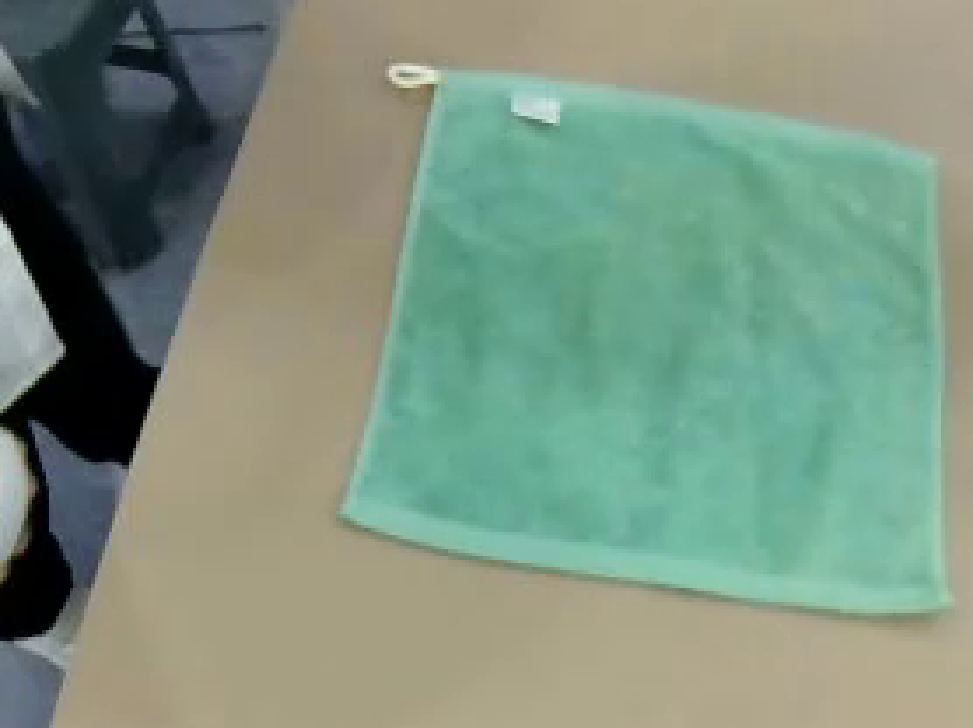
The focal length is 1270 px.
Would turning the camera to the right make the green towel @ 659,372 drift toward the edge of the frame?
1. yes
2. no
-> 2
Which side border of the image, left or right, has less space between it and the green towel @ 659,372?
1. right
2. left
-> 1
